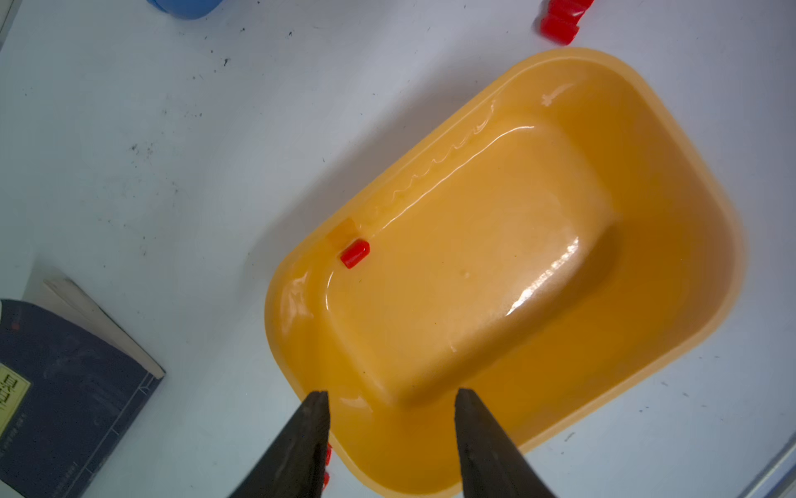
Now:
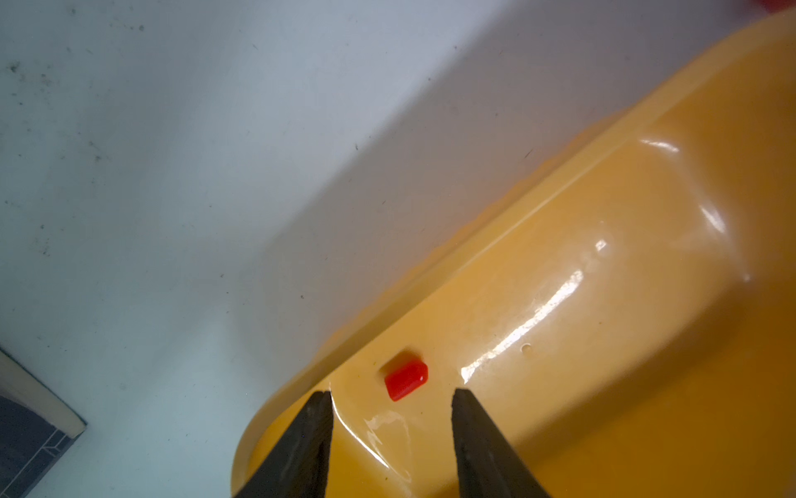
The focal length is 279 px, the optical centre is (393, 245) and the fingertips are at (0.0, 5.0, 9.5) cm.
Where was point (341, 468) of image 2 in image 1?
[331, 364]
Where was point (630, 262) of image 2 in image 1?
[530, 214]
